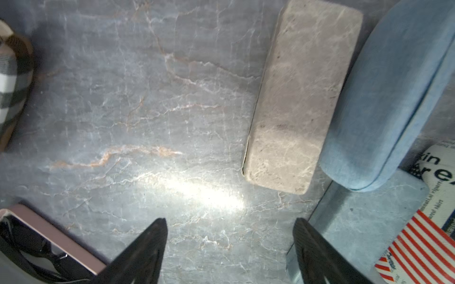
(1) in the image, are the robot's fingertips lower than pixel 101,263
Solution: No.
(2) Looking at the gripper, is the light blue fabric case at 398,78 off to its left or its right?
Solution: Right.
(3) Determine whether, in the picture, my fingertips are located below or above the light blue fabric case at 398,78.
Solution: Below.
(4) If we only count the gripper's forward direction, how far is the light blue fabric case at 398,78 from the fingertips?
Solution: 0.071m.
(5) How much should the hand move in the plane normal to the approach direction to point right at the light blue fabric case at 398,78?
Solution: 0.134m right, 0.071m up.
